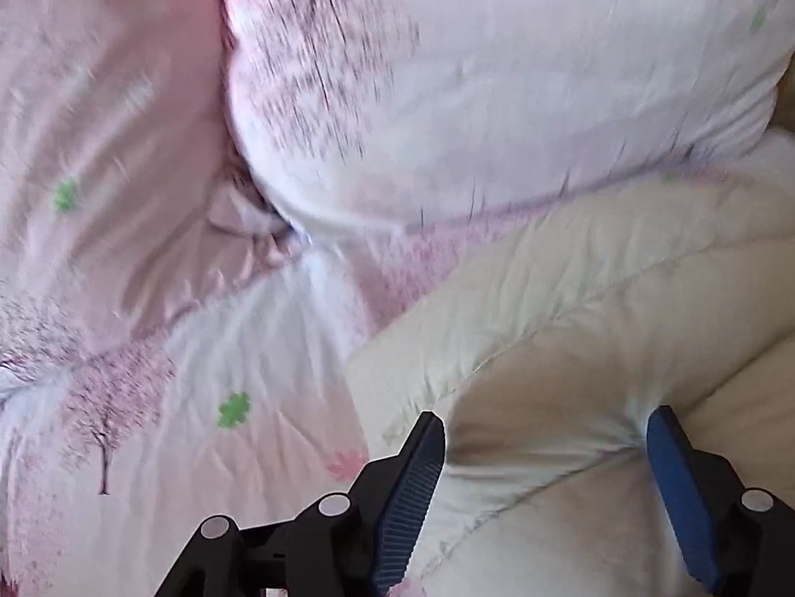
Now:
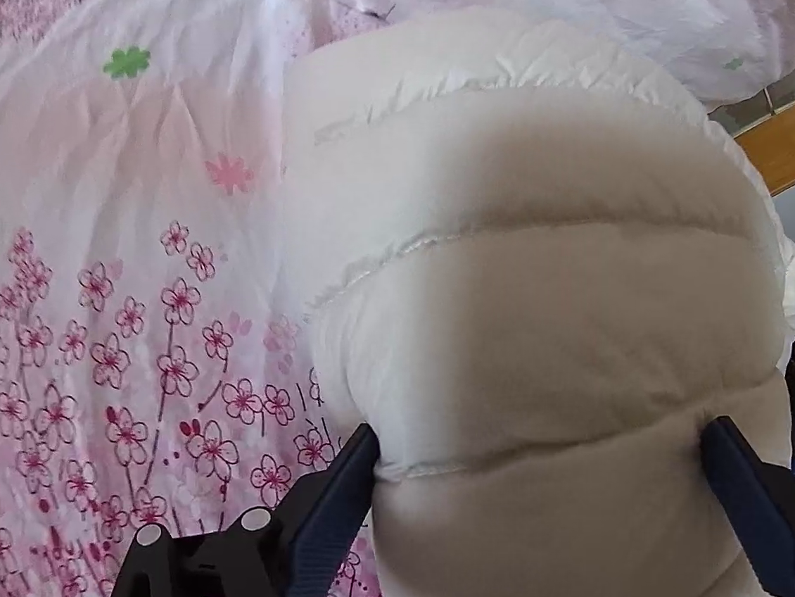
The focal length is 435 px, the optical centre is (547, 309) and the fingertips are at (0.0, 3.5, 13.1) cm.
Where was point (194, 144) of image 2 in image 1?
[312, 455]
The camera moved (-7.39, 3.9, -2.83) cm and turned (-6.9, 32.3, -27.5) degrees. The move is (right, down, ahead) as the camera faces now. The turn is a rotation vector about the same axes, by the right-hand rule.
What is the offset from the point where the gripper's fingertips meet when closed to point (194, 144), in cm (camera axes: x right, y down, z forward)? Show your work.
Match in image 1: (312, 455)
Lens distortion: significant, but it mostly cancels in the depth
Corrected for the turn = (312, 455) rotated by (6.9, -32.3, 27.5) degrees = (-287, 181)
Parallax in x = -287 - 194 = -481 px
Pixels from centre = -287 - 547 = -834 px
Depth = (focal length * move right - pixels from centre * move ahead) / parallax = (435 * (-7.39) - (-834) * (-2.83)) / (-481) = (-3214.65 - 2360.22) / (-481) = -5574.87 / (-481) = 11.6 cm
Right of the camera ~ -13.5 cm
Down from the camera ~ -6.3 cm
From the fingertips = (right, down, depth) - fingertips = (-13.5, -6.3, 11.6) - (0.0, 3.5, 13.1) = (-13.5, -9.8, -1.5) cm
If I closed now, would that point be between the fingertips? no
